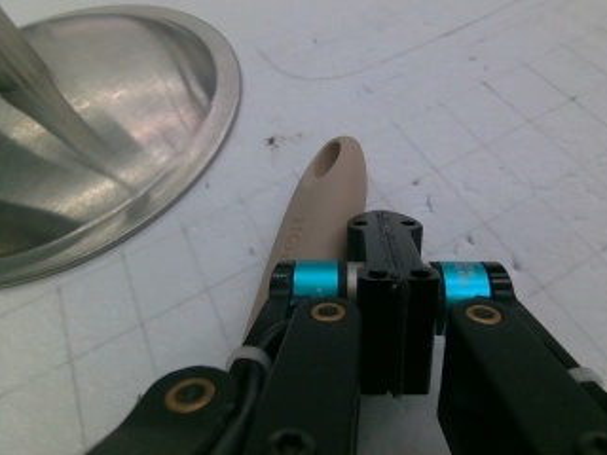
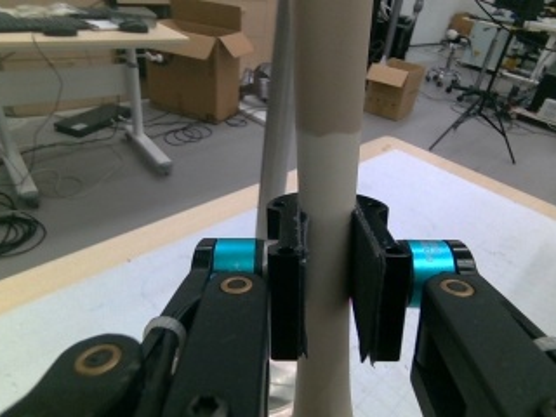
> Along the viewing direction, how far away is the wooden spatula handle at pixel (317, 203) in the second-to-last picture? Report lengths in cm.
9.7 cm.
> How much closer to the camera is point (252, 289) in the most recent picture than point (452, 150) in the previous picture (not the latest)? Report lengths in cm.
6.3 cm.
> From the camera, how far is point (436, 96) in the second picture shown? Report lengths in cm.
371.2 cm.
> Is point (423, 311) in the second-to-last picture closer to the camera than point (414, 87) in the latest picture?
Yes.
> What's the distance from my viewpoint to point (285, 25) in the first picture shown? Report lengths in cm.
18.5 cm.
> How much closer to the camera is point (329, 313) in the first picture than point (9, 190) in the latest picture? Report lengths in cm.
154.6 cm.
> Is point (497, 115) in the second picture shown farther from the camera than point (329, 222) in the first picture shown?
Yes.
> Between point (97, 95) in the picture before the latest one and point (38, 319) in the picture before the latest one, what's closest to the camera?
Point (38, 319) in the picture before the latest one.
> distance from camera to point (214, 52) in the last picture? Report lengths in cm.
221.6 cm.
